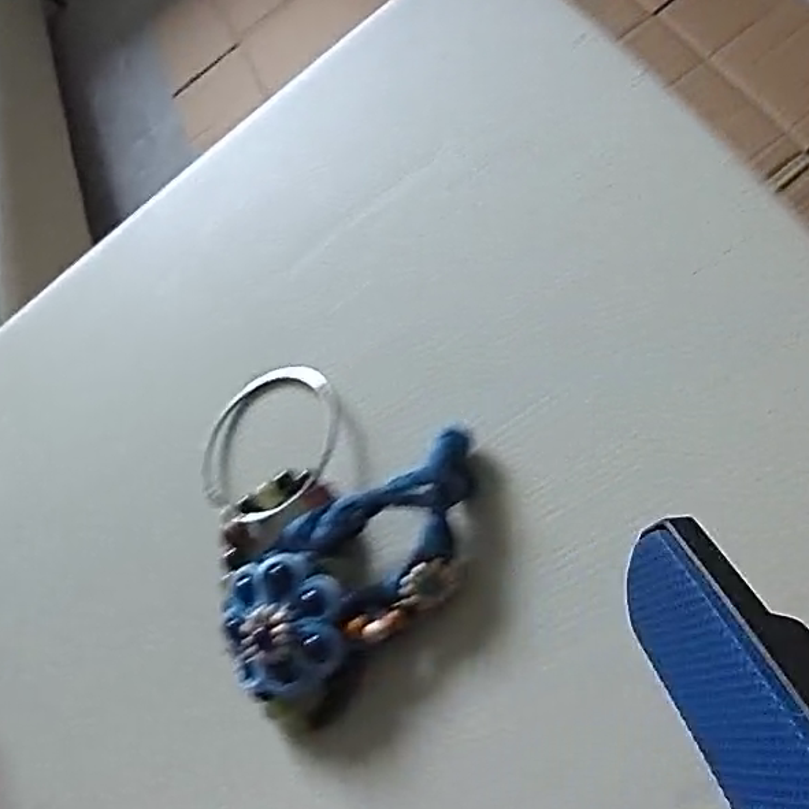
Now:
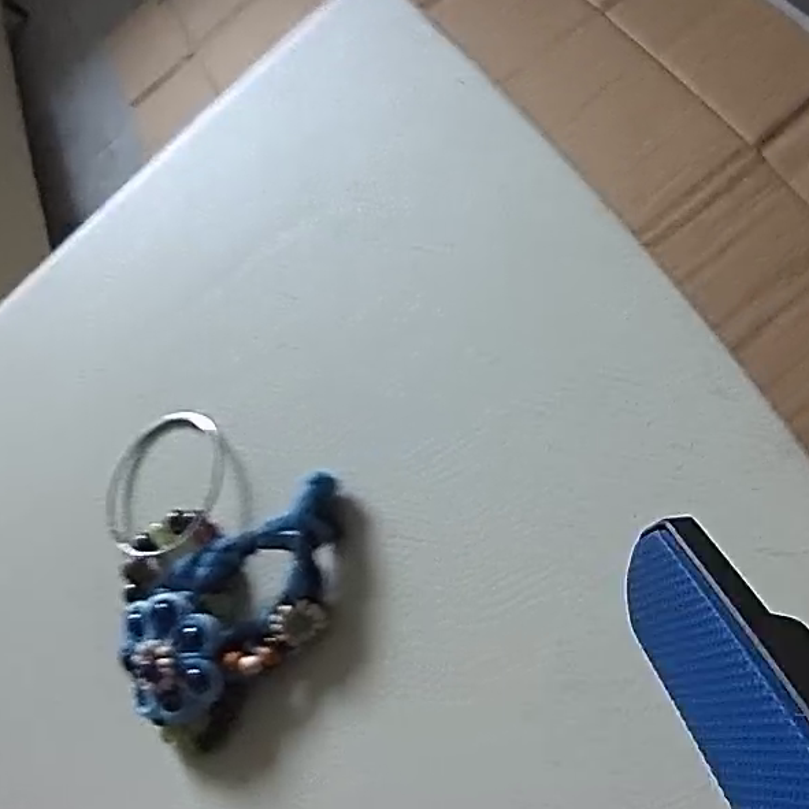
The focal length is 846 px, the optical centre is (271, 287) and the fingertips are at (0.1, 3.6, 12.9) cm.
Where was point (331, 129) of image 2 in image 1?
[444, 83]
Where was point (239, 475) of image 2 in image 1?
[354, 433]
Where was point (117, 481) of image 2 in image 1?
[214, 442]
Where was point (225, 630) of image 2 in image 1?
[346, 594]
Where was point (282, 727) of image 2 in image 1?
[406, 698]
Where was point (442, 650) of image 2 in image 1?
[588, 609]
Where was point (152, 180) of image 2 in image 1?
[239, 140]
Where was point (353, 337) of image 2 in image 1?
[479, 289]
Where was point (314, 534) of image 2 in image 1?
[448, 490]
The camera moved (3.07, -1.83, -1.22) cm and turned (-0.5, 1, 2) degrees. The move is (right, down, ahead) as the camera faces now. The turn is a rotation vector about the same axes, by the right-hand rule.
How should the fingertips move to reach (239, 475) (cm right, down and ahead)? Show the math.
Match in image 1: (354, 433)
Lens distortion: small
With the camera's turn undone = (354, 433) rotated by (0.5, -1, -2) degrees = (344, 422)
Parallax in x = 344 - 239 = 105 px
Pixels from centre = 344 - 271 = 73 px
Depth = (focal length * move right - pixels from centre * move ahead) / parallax = (846 * 3.07 - 73 * (-1.22)) / 105 = (2597.22 - (-89.06)) / 105 = 2686.28 / 105 = 25.6 cm
Right of the camera = (x - centre x) * depth / focal length = (239 - 271) * 25.6 / 846 = -1.0 cm
Down from the camera = (y - centre y) * depth / focal length = (475 - 287) * 25.6 / 846 = 5.7 cm
Offset = (right, down, depth) - fingertips = (-1.0, 5.7, 25.6) - (0.1, 3.6, 12.9) = (-1.1, 2.1, 12.7) cm
Between the fingers? no
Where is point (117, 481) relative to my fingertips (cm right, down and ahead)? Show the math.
Match in image 1: (214, 442)
Lens distortion: small
With the camera's turn undone = (214, 442) rotated by (0.5, -1, -2) degrees = (205, 437)
Parallax in x = 205 - 117 = 88 px
Pixels from centre = 205 - 271 = -66 px
Depth = (focal length * move right - pixels from centre * move ahead) / parallax = (846 * 3.07 - (-66) * (-1.22)) / 88 = (2597.22 - 80.52) / 88 = 2516.7 / 88 = 28.6 cm
Right of the camera ≈ -5.4 cm
Down from the camera ≈ 6.8 cm
Offset = (right, down, depth) - fingertips = (-5.4, 6.8, 28.6) - (0.1, 3.6, 12.9) = (-5.5, 3.2, 15.7) cm
Between the fingers? no
